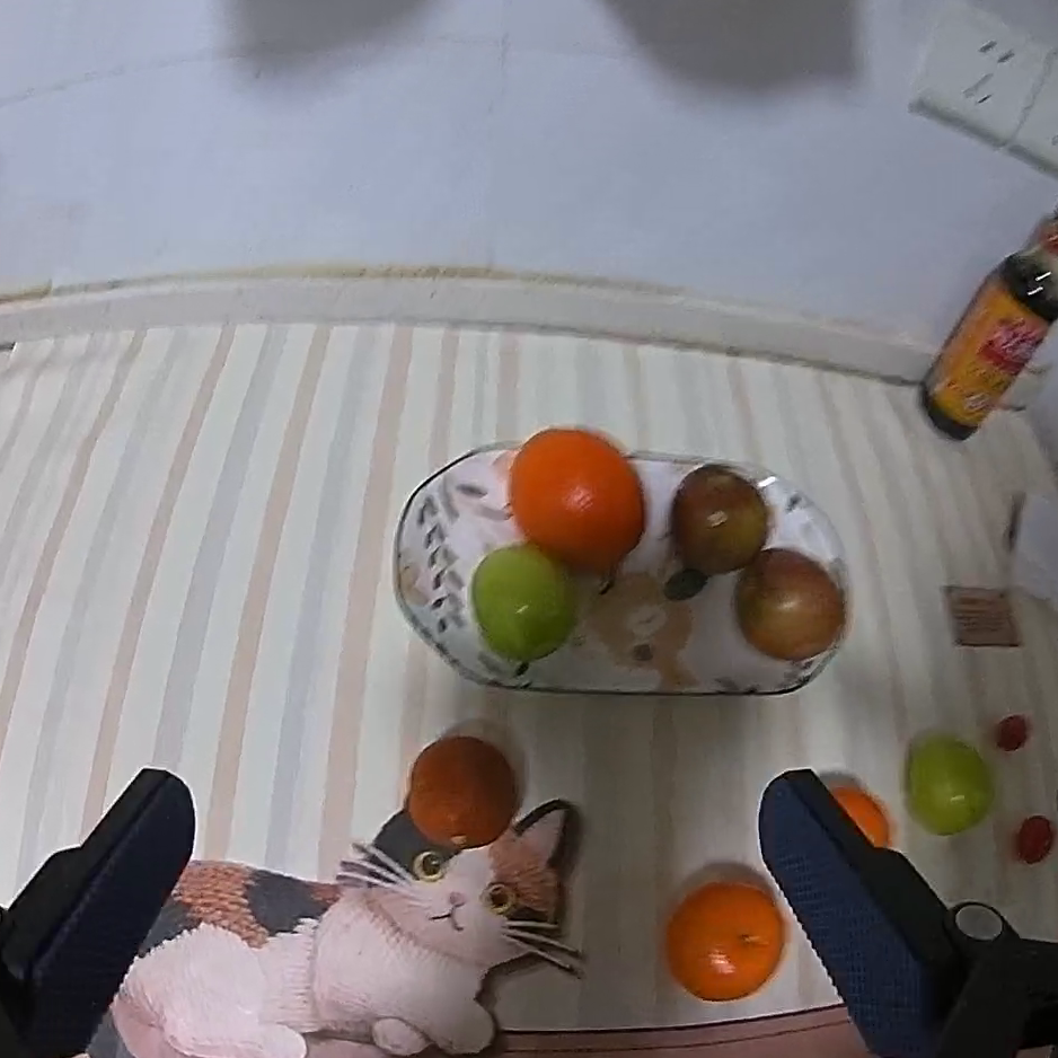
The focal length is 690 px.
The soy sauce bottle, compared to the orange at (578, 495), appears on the right side in the image.
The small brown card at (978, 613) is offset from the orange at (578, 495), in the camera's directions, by 32 cm to the right, 7 cm down and 6 cm forward.
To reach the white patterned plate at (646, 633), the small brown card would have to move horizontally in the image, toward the left.
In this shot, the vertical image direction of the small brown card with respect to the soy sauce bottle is down.
